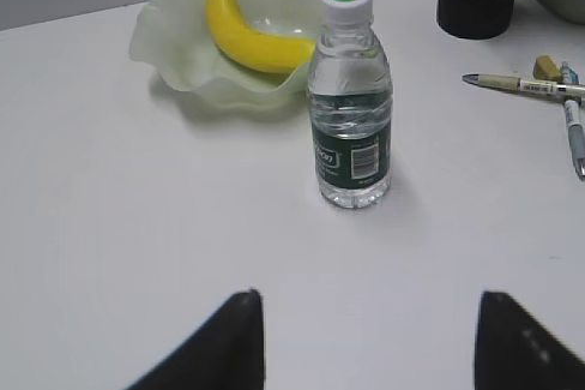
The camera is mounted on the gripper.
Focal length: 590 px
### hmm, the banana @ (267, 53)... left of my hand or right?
Left

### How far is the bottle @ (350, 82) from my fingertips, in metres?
0.267 metres

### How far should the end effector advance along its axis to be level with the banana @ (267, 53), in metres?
0.441 metres

